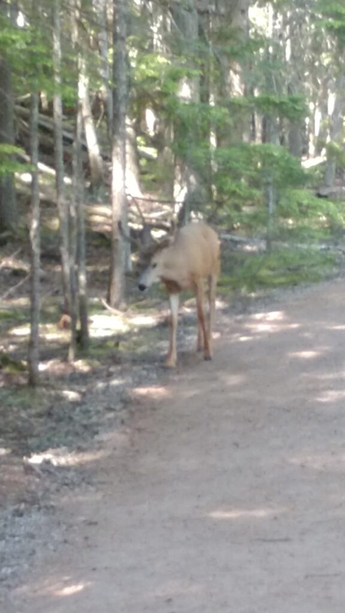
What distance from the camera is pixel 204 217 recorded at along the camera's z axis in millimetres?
20719

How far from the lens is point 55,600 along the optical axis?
6891 mm

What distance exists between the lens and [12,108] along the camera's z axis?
1681cm

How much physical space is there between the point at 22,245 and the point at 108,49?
4.54 m

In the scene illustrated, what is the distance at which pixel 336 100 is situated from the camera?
49.4m

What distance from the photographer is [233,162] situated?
1908cm

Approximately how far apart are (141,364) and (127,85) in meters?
5.81

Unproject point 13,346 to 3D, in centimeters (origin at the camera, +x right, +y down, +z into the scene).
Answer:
(-248, 63, 1628)

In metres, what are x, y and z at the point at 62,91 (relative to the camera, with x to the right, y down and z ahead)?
(-1.21, -2.36, 11.46)

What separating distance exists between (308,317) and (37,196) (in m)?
5.84

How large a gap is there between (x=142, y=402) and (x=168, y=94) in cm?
735

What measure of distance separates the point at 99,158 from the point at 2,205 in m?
4.28

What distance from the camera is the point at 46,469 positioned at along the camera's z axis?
10203 mm

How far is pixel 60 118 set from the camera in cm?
1447

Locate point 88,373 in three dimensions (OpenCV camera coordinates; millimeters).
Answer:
(-1154, 931, 14398)

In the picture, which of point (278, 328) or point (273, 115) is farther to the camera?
point (273, 115)

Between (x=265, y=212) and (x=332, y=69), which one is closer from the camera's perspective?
(x=265, y=212)

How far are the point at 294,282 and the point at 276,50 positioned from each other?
6.84 metres

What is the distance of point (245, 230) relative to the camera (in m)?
23.3

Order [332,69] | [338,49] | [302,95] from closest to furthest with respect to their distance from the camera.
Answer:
[302,95], [338,49], [332,69]

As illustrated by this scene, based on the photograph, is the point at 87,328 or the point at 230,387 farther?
the point at 87,328

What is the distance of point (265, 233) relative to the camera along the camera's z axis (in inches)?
865

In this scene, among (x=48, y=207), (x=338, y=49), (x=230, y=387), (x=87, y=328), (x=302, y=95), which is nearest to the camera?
(x=230, y=387)
